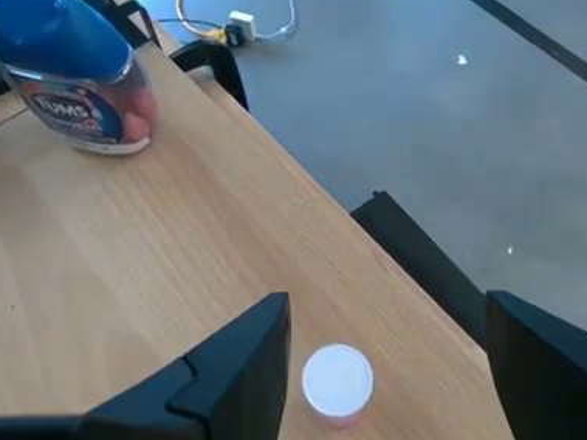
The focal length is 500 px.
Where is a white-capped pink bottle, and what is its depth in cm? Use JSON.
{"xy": [338, 383], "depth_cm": 18.5}
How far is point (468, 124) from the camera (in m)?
1.561
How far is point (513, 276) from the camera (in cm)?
132.4
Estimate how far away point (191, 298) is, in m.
0.263
